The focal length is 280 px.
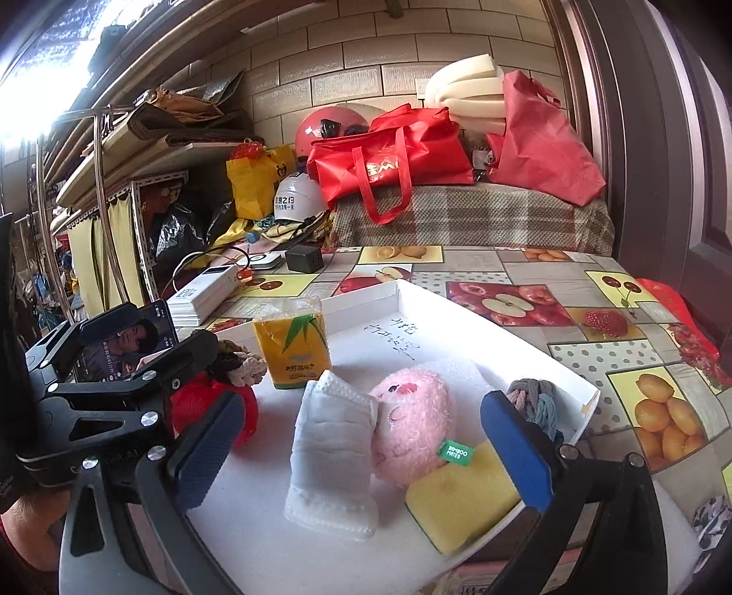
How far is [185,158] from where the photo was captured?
0.701m

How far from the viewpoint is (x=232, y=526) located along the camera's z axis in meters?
0.118

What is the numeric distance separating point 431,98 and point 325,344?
2.396ft

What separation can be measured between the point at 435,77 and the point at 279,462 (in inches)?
33.49

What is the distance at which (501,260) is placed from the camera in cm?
45.6

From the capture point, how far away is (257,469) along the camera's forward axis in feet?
0.519

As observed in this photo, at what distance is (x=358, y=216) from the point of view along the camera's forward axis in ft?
2.263

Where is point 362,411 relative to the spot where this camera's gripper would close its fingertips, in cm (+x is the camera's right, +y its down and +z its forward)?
(-0.1, 1.5, 0.8)

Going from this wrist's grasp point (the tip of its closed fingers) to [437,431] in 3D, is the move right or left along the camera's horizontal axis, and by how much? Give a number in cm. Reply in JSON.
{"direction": "right", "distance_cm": 3.7}

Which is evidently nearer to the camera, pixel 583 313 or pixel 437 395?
pixel 437 395

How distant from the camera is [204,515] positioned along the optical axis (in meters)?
0.122

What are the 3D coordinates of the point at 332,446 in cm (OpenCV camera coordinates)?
(-1.4, 6.3, 11.9)

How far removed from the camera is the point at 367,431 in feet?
0.435

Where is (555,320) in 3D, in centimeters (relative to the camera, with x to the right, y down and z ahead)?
(23.3, 1.2, 28.4)

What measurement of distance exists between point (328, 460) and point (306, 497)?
21 mm

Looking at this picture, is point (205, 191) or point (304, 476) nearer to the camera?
point (304, 476)

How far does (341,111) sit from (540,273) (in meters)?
0.714

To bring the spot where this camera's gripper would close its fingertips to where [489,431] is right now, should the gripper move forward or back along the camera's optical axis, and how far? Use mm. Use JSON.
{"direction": "back", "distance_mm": 34}

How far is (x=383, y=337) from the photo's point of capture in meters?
0.291

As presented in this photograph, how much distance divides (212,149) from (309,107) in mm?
407

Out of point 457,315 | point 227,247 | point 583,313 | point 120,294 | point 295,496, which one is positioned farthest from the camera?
point 227,247

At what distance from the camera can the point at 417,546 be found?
0.354ft

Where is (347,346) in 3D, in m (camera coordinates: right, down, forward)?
(-0.015, 0.036, 0.282)

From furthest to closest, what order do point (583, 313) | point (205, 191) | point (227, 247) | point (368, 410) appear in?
1. point (205, 191)
2. point (227, 247)
3. point (583, 313)
4. point (368, 410)

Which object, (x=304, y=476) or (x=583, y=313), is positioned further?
(x=583, y=313)

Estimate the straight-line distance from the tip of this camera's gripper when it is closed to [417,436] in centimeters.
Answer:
3.8

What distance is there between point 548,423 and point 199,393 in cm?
22.0
